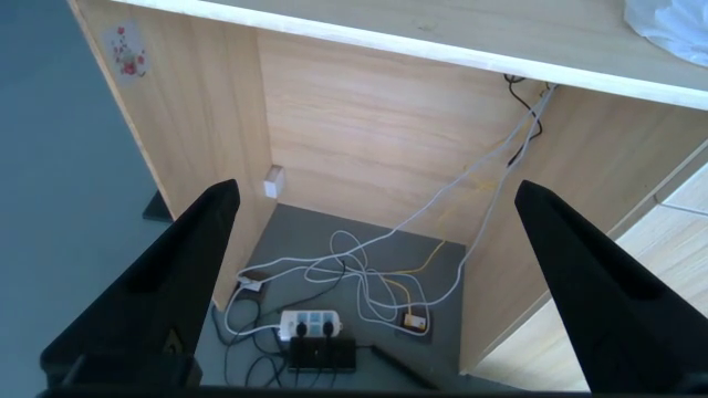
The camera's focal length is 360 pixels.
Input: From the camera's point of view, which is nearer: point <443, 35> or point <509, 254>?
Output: point <443, 35>
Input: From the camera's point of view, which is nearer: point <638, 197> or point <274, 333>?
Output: point <638, 197>
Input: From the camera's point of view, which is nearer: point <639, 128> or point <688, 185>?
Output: point <688, 185>
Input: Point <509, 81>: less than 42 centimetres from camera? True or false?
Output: false
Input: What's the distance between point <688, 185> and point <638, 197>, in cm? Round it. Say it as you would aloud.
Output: seven centimetres
